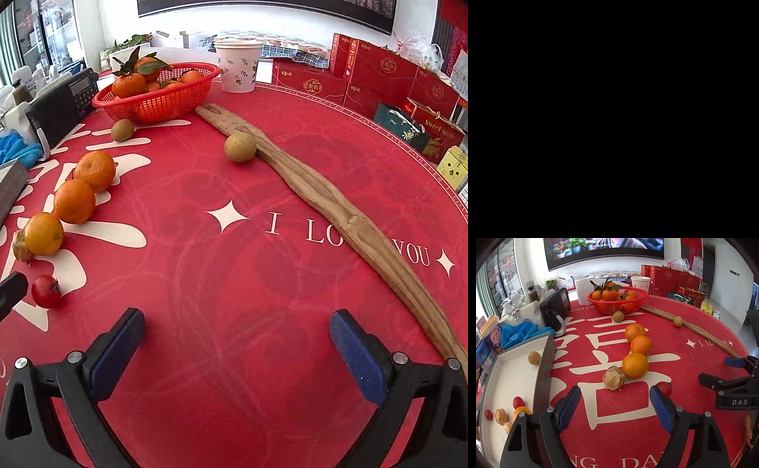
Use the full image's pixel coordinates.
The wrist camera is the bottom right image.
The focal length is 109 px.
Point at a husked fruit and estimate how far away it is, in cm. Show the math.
Position in the image: (614, 378)
Edge pixels: (605, 372), (622, 385)
Span in the image = √((622 - 605)² + (385 - 372)²) = 21 px
Physical span ≈ 2.6 cm
Depth = focal length · physical span / span in the image = 109 · 2.6 / 21 = 13.5 cm
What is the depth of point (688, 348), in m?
0.18
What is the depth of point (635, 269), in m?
1.31
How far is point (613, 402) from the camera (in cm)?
13.0
